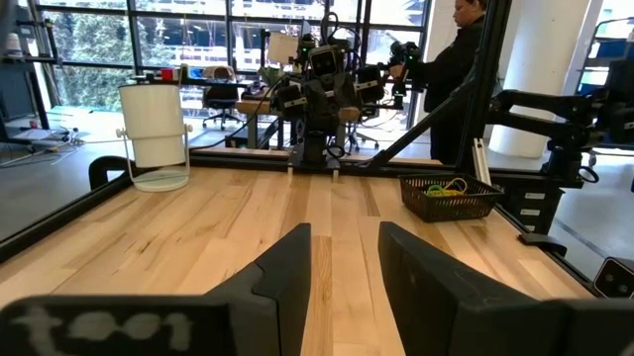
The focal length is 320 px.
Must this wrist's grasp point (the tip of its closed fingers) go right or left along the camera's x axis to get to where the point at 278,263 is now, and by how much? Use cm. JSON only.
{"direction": "left", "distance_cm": 1.9}

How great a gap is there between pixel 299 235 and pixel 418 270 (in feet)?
0.114

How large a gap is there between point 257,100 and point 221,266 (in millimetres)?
1873

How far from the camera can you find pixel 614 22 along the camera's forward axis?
145.59 inches

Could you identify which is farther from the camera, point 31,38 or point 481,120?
point 31,38

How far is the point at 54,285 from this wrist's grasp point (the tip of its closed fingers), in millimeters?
407

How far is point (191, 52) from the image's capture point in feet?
13.269

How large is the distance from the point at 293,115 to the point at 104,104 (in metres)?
4.597

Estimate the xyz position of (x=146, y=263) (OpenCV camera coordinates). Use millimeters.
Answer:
(-220, 105, 406)

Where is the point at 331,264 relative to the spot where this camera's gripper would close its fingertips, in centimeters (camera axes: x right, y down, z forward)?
(0.6, 9.1, 31.4)

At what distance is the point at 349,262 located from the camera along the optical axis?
430mm

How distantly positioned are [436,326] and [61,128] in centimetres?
483.2

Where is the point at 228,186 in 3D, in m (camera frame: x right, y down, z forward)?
(-0.187, 0.010, 0.663)

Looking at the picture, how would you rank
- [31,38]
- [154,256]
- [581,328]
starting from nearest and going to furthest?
[581,328]
[154,256]
[31,38]

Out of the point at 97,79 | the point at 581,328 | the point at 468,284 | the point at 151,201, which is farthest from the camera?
the point at 97,79

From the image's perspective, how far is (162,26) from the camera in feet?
12.903

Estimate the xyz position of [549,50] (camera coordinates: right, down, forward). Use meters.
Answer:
(2.514, -1.428, 3.466)

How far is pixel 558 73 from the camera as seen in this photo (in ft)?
11.459

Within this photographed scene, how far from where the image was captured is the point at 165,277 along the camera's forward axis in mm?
383

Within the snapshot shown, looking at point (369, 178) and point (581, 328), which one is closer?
point (581, 328)

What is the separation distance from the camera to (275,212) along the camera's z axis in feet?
1.848

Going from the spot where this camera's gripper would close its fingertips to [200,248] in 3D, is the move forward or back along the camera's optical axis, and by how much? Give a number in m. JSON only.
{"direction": "forward", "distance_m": 0.334}

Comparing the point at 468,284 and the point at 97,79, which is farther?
the point at 97,79

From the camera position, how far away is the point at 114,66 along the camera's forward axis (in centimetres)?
404.2

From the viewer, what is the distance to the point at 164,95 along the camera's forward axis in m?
0.574

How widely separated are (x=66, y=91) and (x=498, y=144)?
537.2 cm

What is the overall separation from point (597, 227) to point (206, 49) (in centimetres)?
440.7
